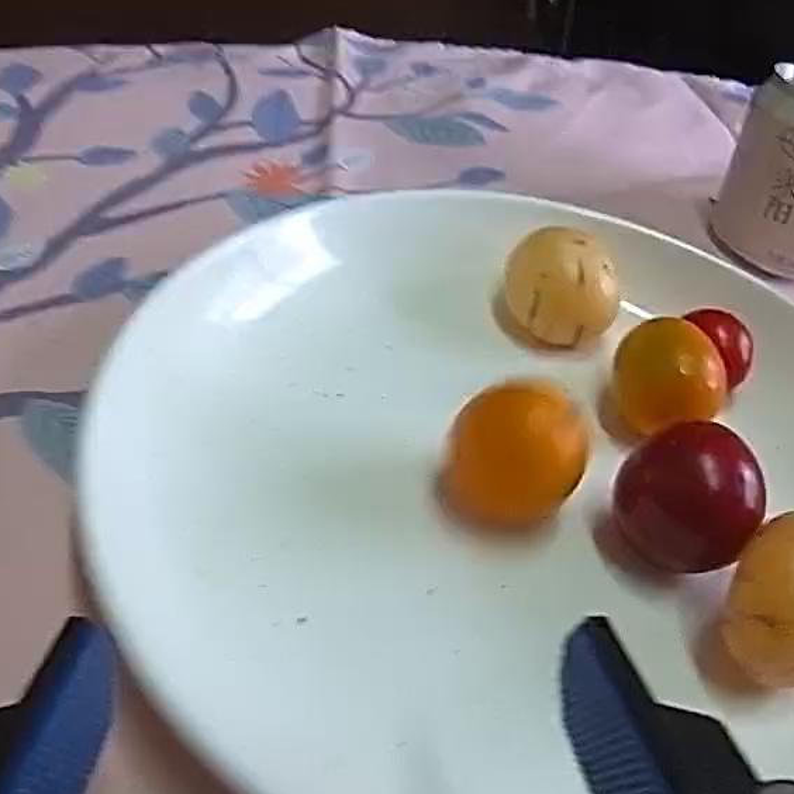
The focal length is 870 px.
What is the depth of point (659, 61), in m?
0.99
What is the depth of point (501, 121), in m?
0.44
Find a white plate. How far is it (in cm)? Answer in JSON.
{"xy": [359, 658], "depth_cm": 19.6}
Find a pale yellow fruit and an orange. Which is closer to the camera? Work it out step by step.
Pale yellow fruit: pixel (562, 296), depth ≈ 27.7 cm
Orange: pixel (515, 454), depth ≈ 20.9 cm
Compare the depths: 20.9 < 27.7
Answer: orange
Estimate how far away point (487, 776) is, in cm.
17.6
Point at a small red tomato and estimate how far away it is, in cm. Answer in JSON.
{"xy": [687, 492], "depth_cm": 20.3}
